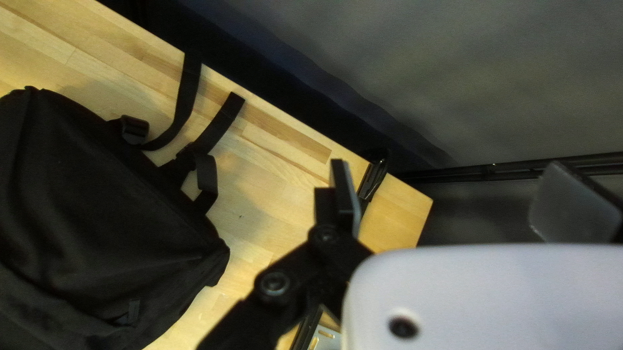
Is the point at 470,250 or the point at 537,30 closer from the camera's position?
the point at 470,250

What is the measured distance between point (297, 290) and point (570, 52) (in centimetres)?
46.6

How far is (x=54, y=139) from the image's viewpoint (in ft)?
1.20

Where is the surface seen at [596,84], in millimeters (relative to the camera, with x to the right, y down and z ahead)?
(358, -107, 420)

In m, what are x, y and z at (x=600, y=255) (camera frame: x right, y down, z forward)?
(0.067, 0.019, 0.078)

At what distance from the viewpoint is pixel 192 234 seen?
0.40m

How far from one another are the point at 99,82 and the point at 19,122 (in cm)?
14.0

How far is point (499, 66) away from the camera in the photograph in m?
0.47

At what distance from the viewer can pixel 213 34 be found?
74.2cm

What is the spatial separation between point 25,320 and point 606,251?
1.575 ft

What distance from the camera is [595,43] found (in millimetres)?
372

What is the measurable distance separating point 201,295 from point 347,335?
1.607 feet

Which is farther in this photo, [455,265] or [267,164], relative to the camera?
[267,164]

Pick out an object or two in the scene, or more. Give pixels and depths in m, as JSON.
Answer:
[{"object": "backpack", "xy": [85, 221], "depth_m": 0.371}]

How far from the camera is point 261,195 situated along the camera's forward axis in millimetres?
541

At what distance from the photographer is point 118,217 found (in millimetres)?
383

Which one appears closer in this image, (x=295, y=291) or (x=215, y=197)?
(x=295, y=291)

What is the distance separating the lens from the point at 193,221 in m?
0.41
